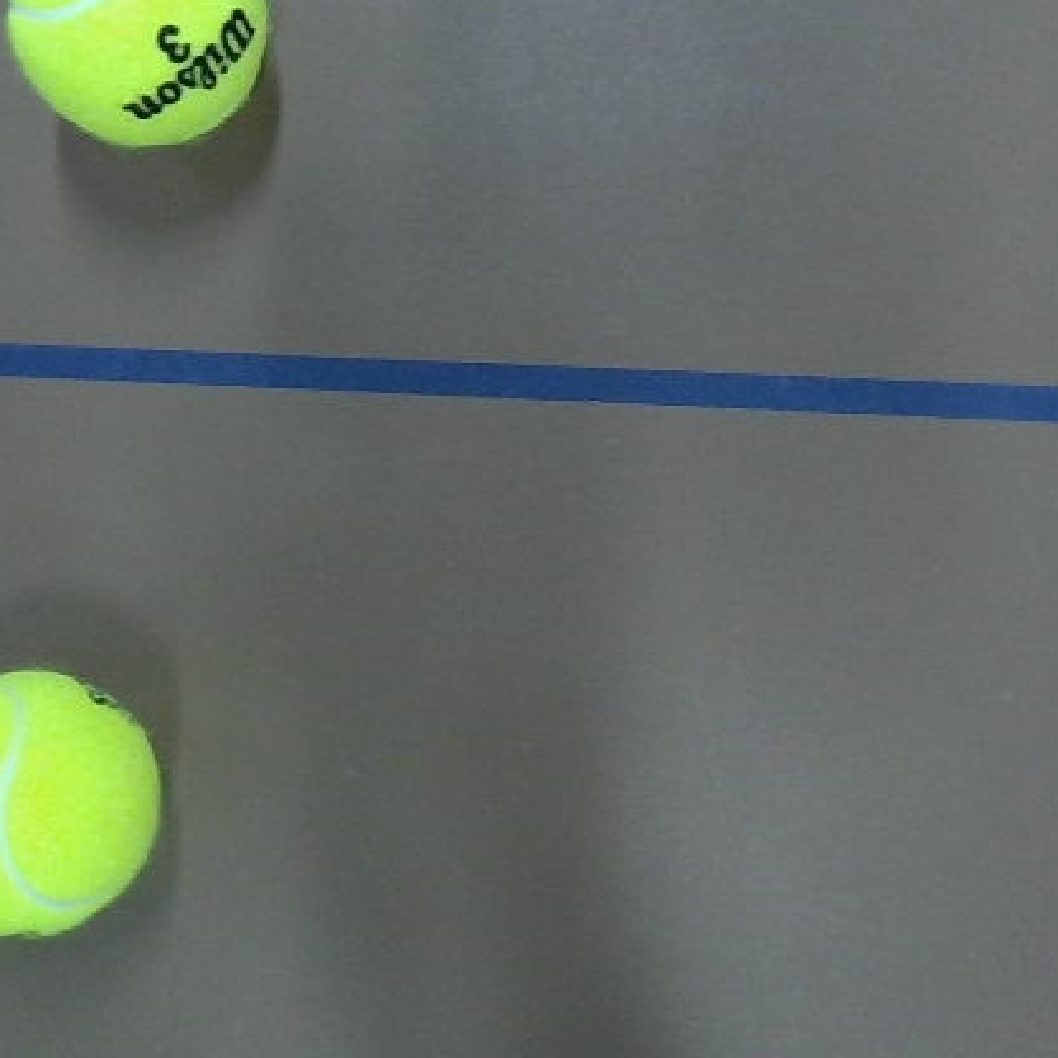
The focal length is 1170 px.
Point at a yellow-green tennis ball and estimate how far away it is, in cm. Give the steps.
Location: (24, 785)
Endpoints: (24, 671), (24, 934)
Size in pixels = 934 - 671 = 263 px
Real size ≈ 6.4 cm
Depth = focal length * real size / size in pixels = 1170 * 6.4 / 263 = 28.5 cm
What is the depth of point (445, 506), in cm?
33.5
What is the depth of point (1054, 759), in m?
0.315
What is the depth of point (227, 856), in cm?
33.9
